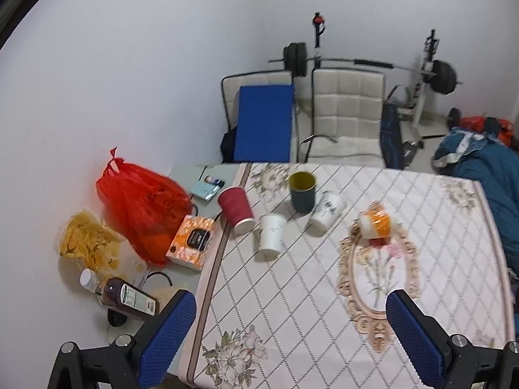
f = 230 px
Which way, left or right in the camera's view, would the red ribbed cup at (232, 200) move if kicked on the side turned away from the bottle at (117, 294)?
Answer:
left
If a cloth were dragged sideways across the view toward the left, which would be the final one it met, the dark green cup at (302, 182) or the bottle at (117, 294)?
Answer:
the bottle
